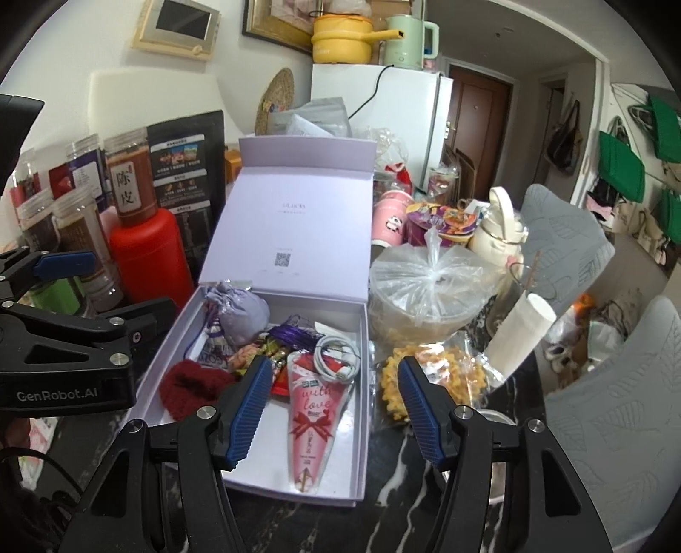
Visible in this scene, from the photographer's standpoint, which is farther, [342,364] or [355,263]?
[355,263]

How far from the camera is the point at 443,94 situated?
0.65m

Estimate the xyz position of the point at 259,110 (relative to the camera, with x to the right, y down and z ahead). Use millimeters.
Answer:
(-165, -393, 458)

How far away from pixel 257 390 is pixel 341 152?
1.230 feet

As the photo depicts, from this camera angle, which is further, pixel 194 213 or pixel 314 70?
pixel 314 70

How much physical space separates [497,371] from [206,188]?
0.47 meters

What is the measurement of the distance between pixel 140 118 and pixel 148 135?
0.500 ft

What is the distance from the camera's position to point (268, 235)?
1.115 ft

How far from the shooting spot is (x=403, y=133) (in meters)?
0.78

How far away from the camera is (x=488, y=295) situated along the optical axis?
0.880ft

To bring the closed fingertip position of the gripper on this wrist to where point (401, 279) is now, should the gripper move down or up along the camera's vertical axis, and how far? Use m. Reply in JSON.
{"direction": "up", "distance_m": 0.048}

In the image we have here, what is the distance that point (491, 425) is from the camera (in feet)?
0.23

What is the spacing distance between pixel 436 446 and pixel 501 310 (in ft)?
1.18

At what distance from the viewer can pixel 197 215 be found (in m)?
0.34

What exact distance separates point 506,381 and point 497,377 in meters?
0.04

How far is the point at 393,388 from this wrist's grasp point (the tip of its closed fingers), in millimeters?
150

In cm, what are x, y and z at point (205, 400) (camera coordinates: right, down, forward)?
(-11.9, 10.1, 20.5)

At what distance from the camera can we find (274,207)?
14.10 inches

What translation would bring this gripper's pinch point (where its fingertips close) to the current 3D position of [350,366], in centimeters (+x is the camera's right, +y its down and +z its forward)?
(1.4, 4.0, 12.6)

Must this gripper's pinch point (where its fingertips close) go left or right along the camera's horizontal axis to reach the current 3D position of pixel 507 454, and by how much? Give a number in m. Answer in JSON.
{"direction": "right", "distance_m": 0.055}

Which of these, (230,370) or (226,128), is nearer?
(230,370)

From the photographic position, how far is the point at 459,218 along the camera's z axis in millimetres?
425

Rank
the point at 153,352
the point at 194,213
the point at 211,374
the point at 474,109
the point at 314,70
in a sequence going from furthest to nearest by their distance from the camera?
the point at 474,109 → the point at 314,70 → the point at 194,213 → the point at 153,352 → the point at 211,374

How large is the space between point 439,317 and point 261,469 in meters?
0.23

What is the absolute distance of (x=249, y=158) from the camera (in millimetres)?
380

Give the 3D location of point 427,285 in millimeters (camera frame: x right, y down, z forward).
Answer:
(102, -5, 280)

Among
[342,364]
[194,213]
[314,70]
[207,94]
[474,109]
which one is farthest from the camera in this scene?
[474,109]
